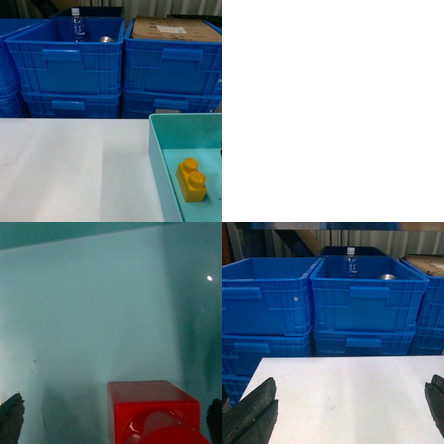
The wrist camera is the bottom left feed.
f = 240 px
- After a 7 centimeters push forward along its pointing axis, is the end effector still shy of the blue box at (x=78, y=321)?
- no
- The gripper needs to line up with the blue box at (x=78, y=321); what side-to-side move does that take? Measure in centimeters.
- Roughly 1.7 centimeters to the left.
